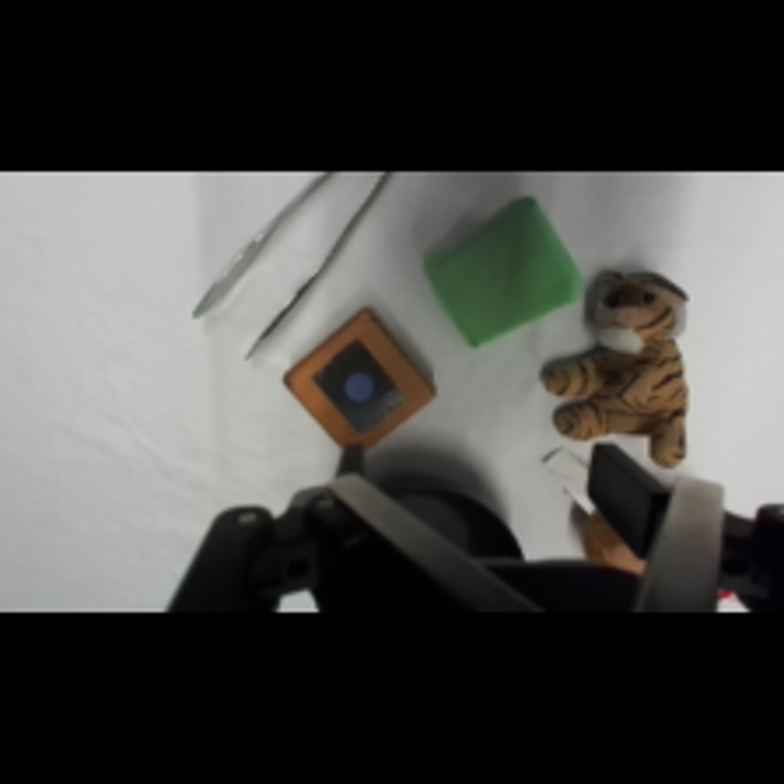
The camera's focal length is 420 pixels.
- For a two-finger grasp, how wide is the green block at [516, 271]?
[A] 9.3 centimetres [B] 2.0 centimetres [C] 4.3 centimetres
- A
